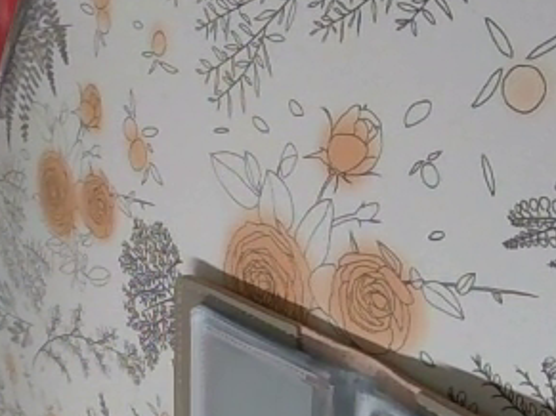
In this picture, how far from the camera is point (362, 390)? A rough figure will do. ~18 cm
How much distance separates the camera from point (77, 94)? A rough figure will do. ~30 cm
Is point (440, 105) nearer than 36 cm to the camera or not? yep
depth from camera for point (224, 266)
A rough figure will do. ~24 cm
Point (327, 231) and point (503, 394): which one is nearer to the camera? point (503, 394)
